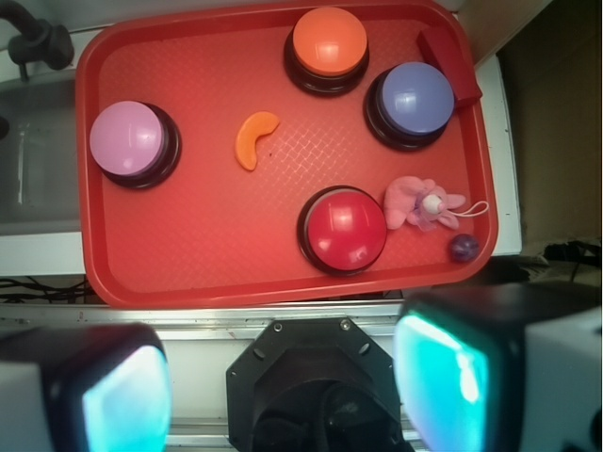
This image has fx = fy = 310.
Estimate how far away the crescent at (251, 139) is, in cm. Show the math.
Physical size ≈ 5.9 cm
Edge pixels: (239, 163), (266, 112)
Size in pixels = √((266 − 239)² + (163 − 112)²) = 58 px
Depth = focal length × physical size / size in pixels = 310 × 5.9 / 58 = 31.5 cm
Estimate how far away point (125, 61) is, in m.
0.320
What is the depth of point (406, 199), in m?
0.289
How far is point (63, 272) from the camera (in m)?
0.302
